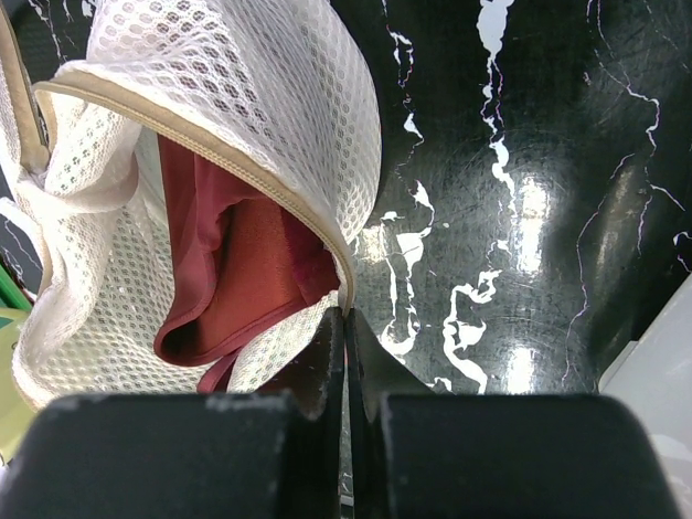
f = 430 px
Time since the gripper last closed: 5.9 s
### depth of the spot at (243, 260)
175 mm

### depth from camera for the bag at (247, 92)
118 mm

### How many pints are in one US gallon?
8 pints

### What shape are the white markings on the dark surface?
They are irregular, jagged and branching, like veins or cracks.

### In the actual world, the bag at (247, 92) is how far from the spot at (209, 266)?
83 mm

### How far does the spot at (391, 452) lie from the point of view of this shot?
31 mm

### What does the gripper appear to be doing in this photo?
It seems to be holding or pulling the edge of an open mesh item with cloth inside.

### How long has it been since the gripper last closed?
It has been 5.9 seconds since the gripper last closed.

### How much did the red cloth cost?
Can't tell from the photo

